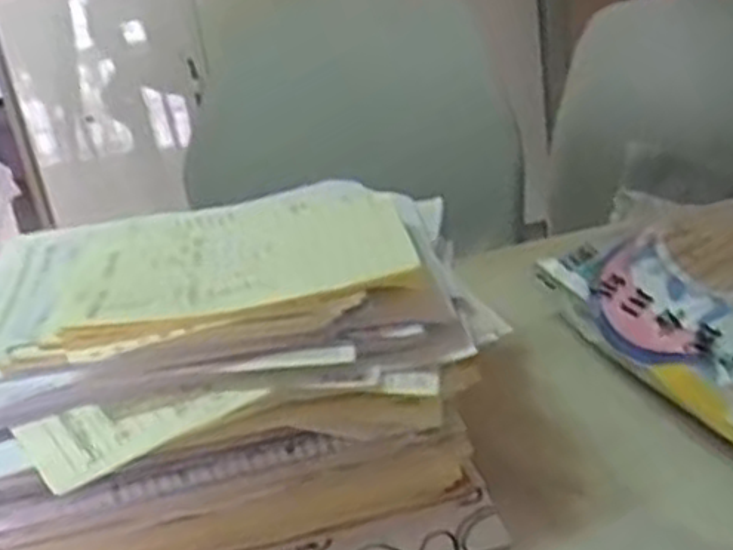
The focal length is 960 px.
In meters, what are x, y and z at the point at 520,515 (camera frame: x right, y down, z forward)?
(0.099, 0.154, 0.603)

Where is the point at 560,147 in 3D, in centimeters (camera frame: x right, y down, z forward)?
(26.1, -17.1, 127.1)

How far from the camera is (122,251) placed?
2.165 feet

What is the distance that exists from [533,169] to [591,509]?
903 millimetres

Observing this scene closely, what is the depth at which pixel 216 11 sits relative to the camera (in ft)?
7.849

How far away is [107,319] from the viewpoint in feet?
1.860

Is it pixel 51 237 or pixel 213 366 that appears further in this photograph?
pixel 51 237

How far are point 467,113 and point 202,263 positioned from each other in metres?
0.933

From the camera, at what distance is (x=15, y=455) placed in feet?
1.742

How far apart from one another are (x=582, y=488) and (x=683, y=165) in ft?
2.832

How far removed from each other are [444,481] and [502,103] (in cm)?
91.1

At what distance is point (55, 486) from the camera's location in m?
0.509

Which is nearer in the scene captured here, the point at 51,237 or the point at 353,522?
the point at 353,522

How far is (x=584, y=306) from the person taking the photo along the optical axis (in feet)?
2.456

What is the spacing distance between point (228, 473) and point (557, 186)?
2.634 ft

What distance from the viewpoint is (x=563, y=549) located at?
0.572 m

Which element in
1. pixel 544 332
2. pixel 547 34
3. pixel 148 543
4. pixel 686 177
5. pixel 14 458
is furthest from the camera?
pixel 547 34

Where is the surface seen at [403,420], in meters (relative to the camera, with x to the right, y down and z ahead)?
(0.023, 0.086, 0.565)

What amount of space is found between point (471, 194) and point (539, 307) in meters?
0.683

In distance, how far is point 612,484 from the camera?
2.041ft

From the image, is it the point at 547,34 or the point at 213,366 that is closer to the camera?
the point at 213,366

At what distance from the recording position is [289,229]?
0.668 m

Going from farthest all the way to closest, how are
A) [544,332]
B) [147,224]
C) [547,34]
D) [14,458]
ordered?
1. [547,34]
2. [544,332]
3. [147,224]
4. [14,458]
